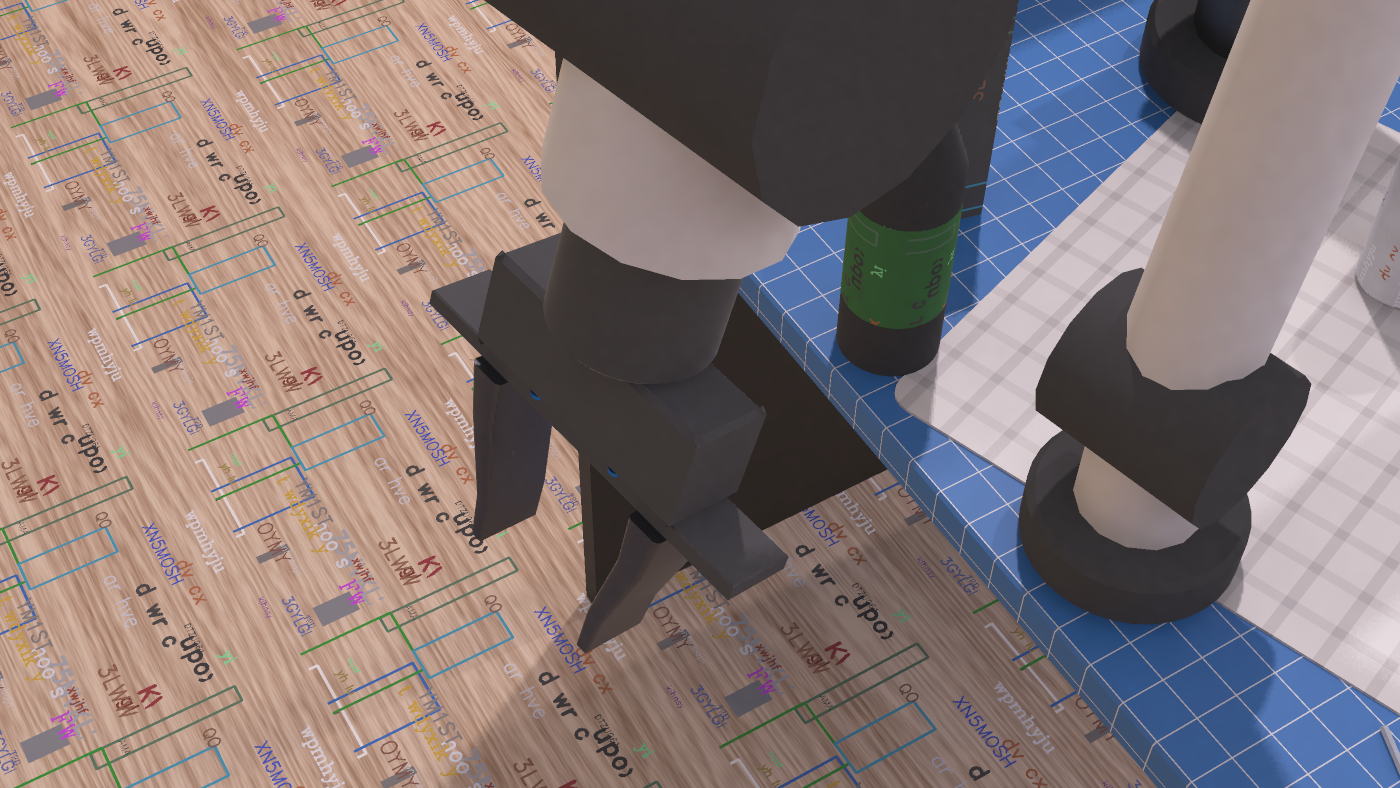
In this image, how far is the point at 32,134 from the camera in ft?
6.890

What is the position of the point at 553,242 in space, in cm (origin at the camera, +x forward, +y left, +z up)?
(52.5, 4.1, 4.2)

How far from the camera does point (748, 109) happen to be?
38.4 centimetres

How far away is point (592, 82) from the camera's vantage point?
0.432 metres

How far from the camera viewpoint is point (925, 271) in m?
1.008

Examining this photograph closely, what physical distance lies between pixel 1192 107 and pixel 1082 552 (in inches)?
15.22

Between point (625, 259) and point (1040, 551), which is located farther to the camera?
point (1040, 551)

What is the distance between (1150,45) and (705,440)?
2.716 ft

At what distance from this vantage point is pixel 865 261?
1.012 meters

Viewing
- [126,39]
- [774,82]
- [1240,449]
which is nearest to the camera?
[774,82]

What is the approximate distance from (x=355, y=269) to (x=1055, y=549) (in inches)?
46.08

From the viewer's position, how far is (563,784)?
1584mm

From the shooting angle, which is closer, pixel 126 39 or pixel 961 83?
pixel 961 83

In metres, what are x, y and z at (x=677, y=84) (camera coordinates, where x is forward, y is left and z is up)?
(0.396, 0.005, 0.065)

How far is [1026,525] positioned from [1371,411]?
0.230 metres

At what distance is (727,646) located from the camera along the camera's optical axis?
1674mm

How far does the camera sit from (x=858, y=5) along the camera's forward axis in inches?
15.18

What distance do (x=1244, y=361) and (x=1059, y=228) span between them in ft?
1.011

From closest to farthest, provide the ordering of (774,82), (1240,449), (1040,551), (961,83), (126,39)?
(774,82)
(961,83)
(1240,449)
(1040,551)
(126,39)

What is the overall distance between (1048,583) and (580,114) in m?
0.595

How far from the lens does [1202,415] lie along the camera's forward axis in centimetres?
85.9

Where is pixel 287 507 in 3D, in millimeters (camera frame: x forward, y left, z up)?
(1768, 387, -106)

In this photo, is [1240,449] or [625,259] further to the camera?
[1240,449]
